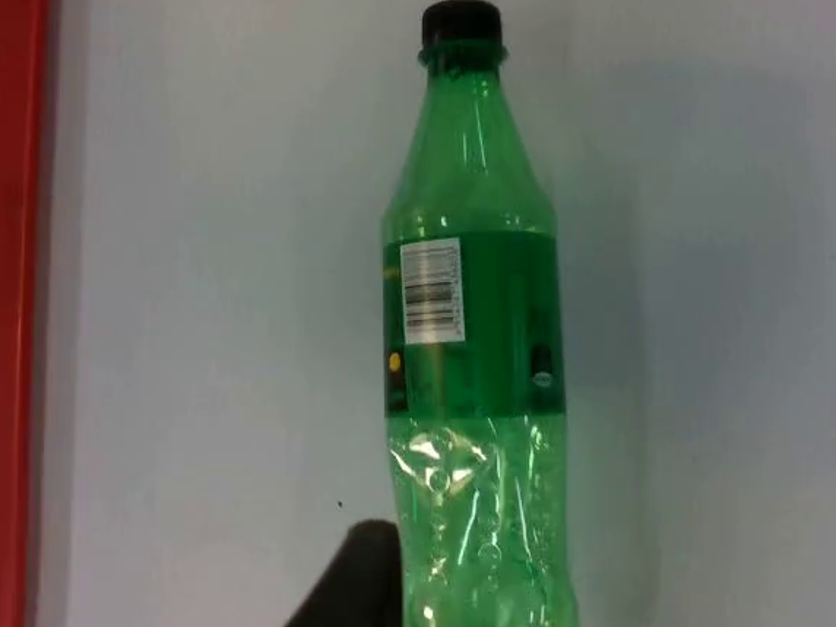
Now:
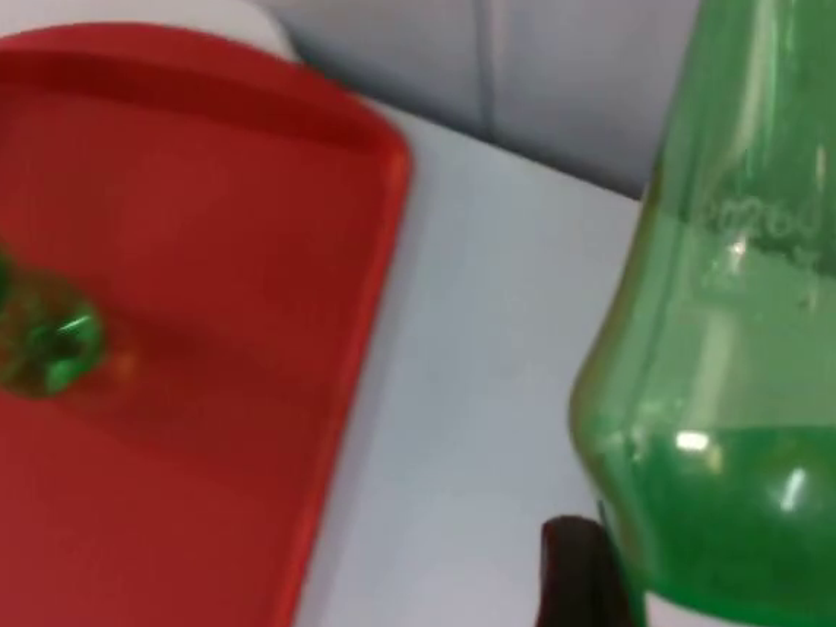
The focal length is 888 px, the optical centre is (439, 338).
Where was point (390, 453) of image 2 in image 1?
[87, 245]
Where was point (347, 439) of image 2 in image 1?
[30, 241]
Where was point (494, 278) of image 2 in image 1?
out of view
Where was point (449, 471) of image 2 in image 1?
[161, 247]
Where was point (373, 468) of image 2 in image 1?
[71, 267]
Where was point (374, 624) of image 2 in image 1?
[118, 438]
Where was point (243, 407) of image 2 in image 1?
out of view
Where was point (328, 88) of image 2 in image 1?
out of view
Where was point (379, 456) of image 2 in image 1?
[74, 252]
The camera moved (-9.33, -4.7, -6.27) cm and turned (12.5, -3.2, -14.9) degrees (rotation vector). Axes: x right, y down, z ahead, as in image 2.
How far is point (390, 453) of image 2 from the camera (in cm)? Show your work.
Match in image 1: (87, 245)
Lens distortion: small
Without the rotation = (87, 245) rotated by (-12.5, 3.2, 14.9) degrees = (156, 358)
Parallax in x = 156 - 390 = -234 px
Pixels from centre = 156 - 439 = -283 px
Depth = (focal length * move right - pixels from centre * move ahead) / parallax = (888 * (-9.33) - (-283) * (-6.27)) / (-234) = (-8285.04 - 1774.41) / (-234) = -10059.45 / (-234) = 43.0 cm
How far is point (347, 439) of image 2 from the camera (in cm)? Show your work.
Match in image 1: (30, 241)
Lens distortion: small
Without the rotation = (30, 241) rotated by (-12.5, 3.2, 14.9) degrees = (105, 341)
Parallax in x = 105 - 347 = -242 px
Pixels from centre = 105 - 439 = -334 px
Depth = (focal length * move right - pixels from centre * move ahead) / parallax = (888 * (-9.33) - (-334) * (-6.27)) / (-242) = (-8285.04 - 2094.18) / (-242) = -10379.22 / (-242) = 42.9 cm
